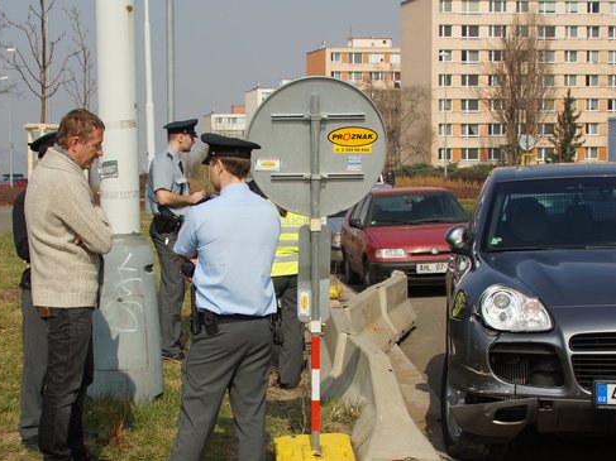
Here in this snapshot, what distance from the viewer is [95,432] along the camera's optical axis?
6.27 metres

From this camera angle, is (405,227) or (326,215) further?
(405,227)

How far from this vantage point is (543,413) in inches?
222

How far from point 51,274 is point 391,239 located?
10.8 metres

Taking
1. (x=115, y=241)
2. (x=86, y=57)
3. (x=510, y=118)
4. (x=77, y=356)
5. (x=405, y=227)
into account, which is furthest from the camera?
(x=510, y=118)

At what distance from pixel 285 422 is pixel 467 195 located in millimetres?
49423

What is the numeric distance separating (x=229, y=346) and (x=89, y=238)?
961mm

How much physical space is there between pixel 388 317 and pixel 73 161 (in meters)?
6.57

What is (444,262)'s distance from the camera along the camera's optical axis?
1548 cm

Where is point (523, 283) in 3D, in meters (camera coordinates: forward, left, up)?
(6.07, -1.26, -0.31)

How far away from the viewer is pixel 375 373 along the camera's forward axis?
7.06 m

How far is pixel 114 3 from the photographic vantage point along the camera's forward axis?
22.6ft

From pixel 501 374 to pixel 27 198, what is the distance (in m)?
2.80

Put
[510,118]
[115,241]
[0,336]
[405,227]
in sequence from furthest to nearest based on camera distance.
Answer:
[510,118]
[405,227]
[0,336]
[115,241]

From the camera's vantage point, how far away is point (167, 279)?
8.99 meters

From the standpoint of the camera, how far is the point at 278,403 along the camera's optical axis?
7.83 meters

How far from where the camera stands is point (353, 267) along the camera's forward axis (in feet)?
57.1

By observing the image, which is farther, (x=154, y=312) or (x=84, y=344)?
(x=154, y=312)

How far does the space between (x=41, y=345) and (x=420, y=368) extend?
4964mm

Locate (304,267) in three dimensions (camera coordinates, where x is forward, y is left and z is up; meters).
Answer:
(5.89, 0.02, -0.21)

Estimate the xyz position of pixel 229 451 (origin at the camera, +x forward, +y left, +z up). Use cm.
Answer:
(622, 48, -135)

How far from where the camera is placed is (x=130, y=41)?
7.02 meters

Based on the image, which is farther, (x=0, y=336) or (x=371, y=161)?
(x=0, y=336)
